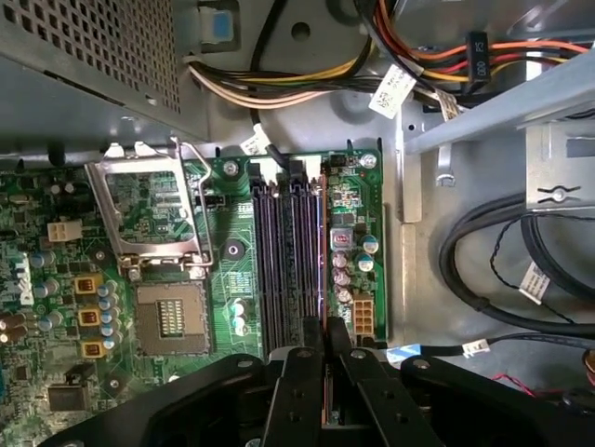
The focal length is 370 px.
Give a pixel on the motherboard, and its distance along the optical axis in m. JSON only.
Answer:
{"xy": [159, 280], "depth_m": 0.200}

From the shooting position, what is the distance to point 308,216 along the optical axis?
188 mm

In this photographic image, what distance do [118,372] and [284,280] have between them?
11.2 cm

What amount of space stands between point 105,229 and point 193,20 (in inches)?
4.70

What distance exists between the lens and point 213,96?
0.199m

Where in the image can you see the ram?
(324, 392)

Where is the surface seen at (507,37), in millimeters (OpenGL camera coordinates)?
(96, 87, -167)

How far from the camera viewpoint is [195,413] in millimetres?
92

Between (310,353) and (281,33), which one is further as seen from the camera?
(281,33)

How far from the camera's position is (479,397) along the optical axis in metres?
0.090

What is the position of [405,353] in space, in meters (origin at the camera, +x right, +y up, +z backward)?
(0.054, -0.063, -0.183)

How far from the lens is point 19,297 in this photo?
20.6 centimetres

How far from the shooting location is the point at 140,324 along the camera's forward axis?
202 mm

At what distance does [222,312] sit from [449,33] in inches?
6.88

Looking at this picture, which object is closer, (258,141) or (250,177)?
(250,177)

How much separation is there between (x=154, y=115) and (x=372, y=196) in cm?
11.1

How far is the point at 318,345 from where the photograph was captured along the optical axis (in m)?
0.133

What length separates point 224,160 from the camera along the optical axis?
19.3 centimetres

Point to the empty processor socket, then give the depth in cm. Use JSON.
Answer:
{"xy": [172, 318], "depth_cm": 20.3}

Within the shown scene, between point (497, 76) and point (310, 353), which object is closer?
point (310, 353)
